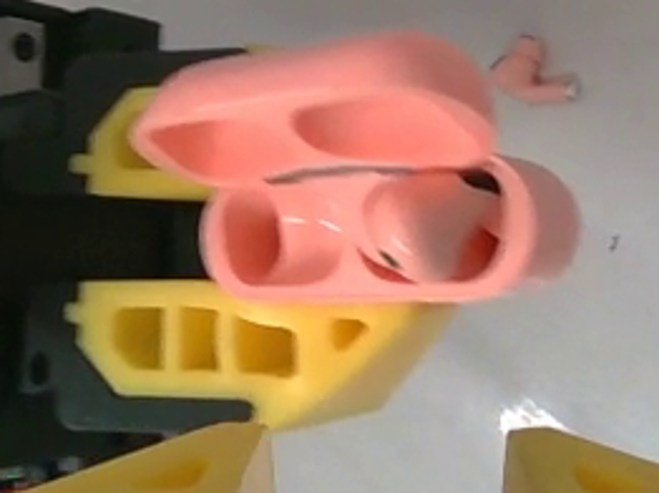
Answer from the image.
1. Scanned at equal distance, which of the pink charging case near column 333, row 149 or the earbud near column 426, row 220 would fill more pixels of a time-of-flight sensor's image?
The pink charging case
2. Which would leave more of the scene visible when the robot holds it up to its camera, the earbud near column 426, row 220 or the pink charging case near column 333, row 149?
The earbud
